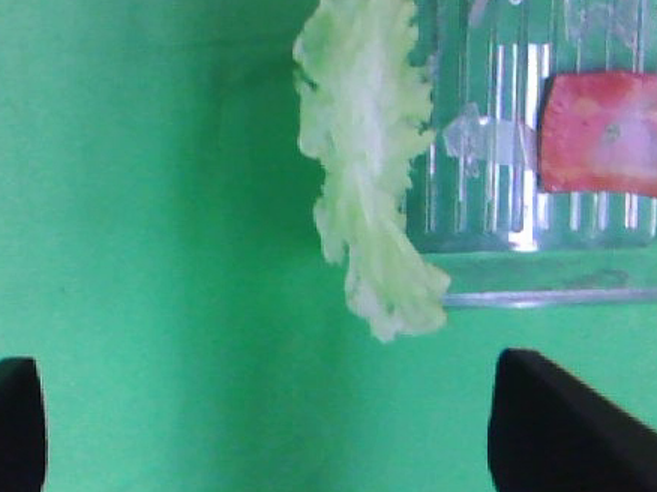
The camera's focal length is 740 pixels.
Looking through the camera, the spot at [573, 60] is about 27.3 centimetres away.
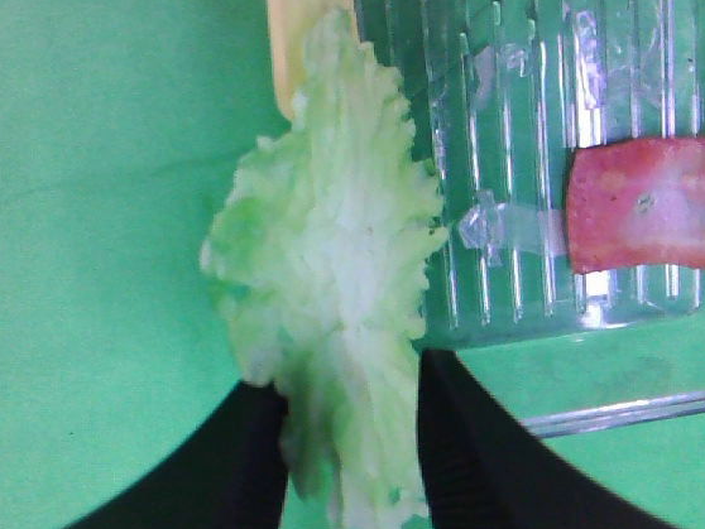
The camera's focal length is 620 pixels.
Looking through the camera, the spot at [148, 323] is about 20.2 centimetres away.
